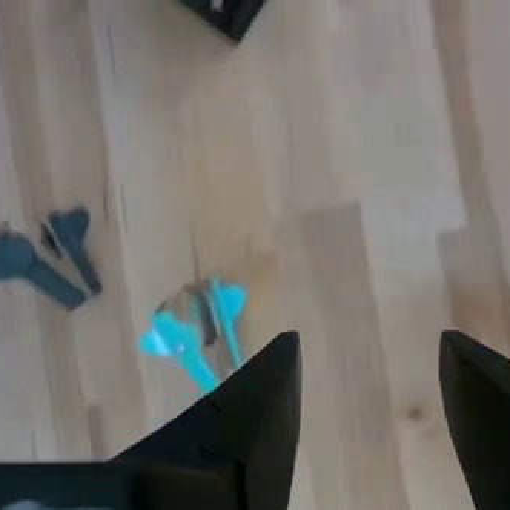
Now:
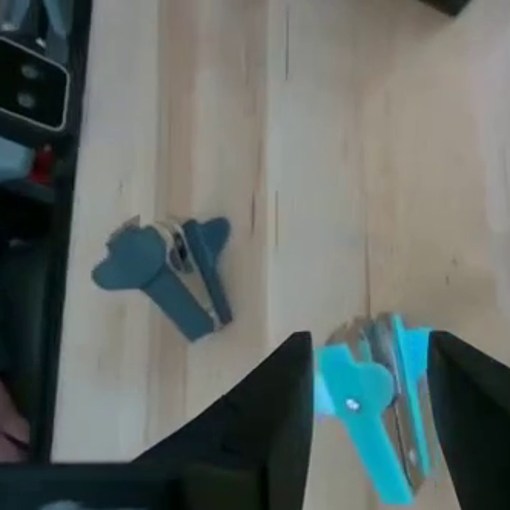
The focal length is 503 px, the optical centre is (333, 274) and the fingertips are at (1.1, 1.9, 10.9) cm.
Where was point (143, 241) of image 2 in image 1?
[15, 243]
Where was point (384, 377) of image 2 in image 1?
[202, 325]
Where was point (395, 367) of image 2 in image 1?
[215, 317]
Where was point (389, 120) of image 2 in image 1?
[198, 129]
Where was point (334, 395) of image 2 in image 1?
[167, 343]
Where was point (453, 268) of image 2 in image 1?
[249, 243]
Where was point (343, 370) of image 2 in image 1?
[173, 329]
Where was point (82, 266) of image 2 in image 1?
out of view
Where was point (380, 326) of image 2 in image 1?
[204, 289]
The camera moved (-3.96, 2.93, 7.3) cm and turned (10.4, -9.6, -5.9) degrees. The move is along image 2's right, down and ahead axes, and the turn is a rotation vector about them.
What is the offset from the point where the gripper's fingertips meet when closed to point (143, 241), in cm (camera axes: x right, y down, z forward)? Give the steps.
In image 1: (15, 243)
Lens distortion: small
With the camera's turn undone = (15, 243) rotated by (-10.4, 9.6, 5.9) degrees = (122, 308)
Disparity in y = 308 - 241 = 67 px
Pixels from centre = 308 - 274 = 34 px
Depth = (focal length * move down - pixels from centre * move ahead) / disparity = (503 * 2.93 - 34 * 7.3) / 67 = (1473.79 - 248.2) / 67 = 1225.59 / 67 = 18.3 cm
Right of the camera = (x - centre x) * depth / focal length = (143 - 333) * 18.3 / 503 = -6.9 cm
Down from the camera = (y - centre y) * depth / focal length = (241 - 274) * 18.3 / 503 = -1.2 cm
Offset = (right, down, depth) - fingertips = (-6.9, -1.2, 18.3) - (1.1, 1.9, 10.9) = (-8.0, -3.1, 7.4) cm
Between the fingers? no
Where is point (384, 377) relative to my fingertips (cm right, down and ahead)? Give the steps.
In image 1: (202, 325)
Lens distortion: small
With the camera's turn undone = (202, 325) rotated by (-10.4, 9.6, 5.9) degrees = (277, 407)
Disparity in x = 277 - 384 = -107 px
Pixels from centre = 277 - 333 = -56 px
Depth = (focal length * move right - pixels from centre * move ahead) / disparity = (503 * (-3.96) - (-56) * 7.3) / (-107) = (-1991.88 - (-408.8)) / (-107) = -1583.08 / (-107) = 14.8 cm
Right of the camera = (x - centre x) * depth / focal length = (384 - 333) * 14.8 / 503 = 1.5 cm
Down from the camera = (y - centre y) * depth / focal length = (377 - 274) * 14.8 / 503 = 3.0 cm
Offset = (right, down, depth) - fingertips = (1.5, 3.0, 14.8) - (1.1, 1.9, 10.9) = (0.4, 1.1, 3.9) cm
Between the fingers? no
